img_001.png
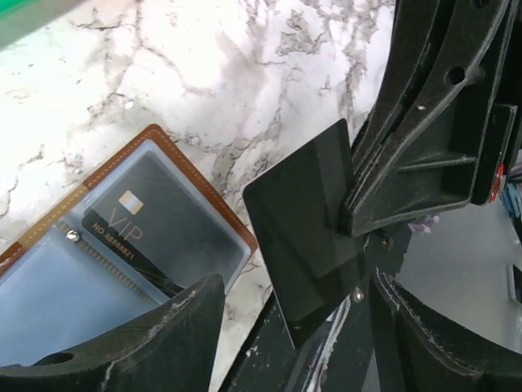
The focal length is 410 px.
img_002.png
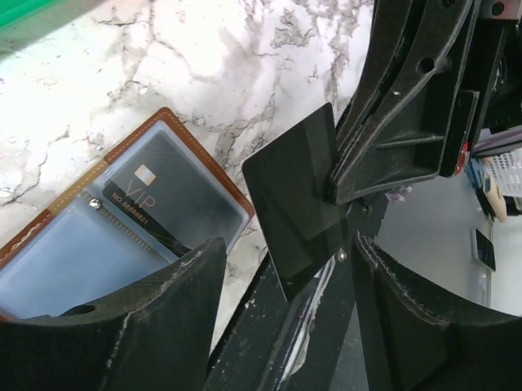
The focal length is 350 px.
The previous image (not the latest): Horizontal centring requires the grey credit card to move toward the right.
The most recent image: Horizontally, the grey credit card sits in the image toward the left.
